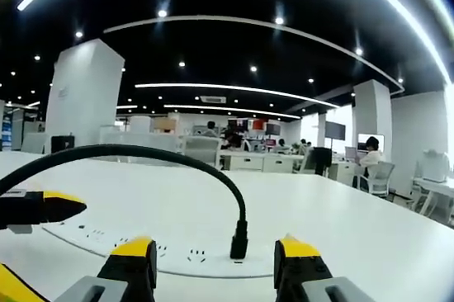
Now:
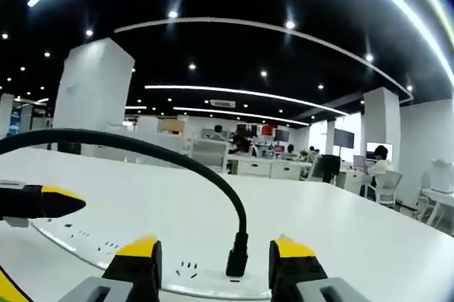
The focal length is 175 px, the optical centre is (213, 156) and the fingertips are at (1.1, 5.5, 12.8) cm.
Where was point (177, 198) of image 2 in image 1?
[178, 195]
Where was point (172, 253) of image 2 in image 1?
[180, 243]
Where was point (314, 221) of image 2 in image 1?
[308, 211]
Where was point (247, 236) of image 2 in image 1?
[246, 223]
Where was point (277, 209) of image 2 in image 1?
[273, 200]
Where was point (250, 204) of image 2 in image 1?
[247, 197]
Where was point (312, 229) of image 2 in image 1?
[307, 219]
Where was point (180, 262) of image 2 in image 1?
[189, 250]
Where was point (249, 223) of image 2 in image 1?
[247, 213]
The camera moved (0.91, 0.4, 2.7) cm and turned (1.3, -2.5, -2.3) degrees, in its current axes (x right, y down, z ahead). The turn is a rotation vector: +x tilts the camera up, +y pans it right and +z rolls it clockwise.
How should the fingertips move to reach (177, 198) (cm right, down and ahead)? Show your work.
In image 1: (178, 195)
Lens distortion: small
With the camera's turn undone = (178, 195) rotated by (-1.3, 2.5, 2.3) degrees = (184, 198)
Shift in x = 184 - 177 = 7 px, too small to triangulate
Depth by eye ≈ 35.9 cm
Right of the camera ≈ -7.7 cm
Down from the camera ≈ 9.0 cm
Offset = (right, down, depth) - fingertips = (-7.7, 9.0, 35.9) - (1.1, 5.5, 12.8) = (-8.8, 3.5, 23.1) cm
Would the fingertips close on that exact spot? no
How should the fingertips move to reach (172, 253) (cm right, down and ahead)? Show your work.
In image 1: (180, 243)
Lens distortion: too large to triangulate
Depth by eye ≈ 16.4 cm
Right of the camera ≈ -4.4 cm
Down from the camera ≈ 10.5 cm
Offset = (right, down, depth) - fingertips = (-4.4, 10.5, 16.4) - (1.1, 5.5, 12.8) = (-5.5, 5.0, 3.6) cm
Would the fingertips close on that exact spot? no
